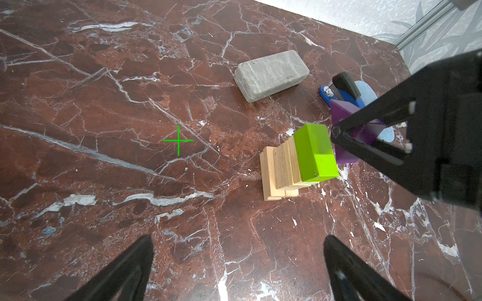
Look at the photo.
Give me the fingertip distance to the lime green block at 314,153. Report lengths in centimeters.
Approximately 13.5 cm
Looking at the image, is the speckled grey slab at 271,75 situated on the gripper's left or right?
Right
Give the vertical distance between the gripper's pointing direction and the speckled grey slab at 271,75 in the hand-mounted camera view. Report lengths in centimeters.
Up by 6.1 cm
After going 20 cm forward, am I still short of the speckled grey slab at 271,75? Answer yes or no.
Yes
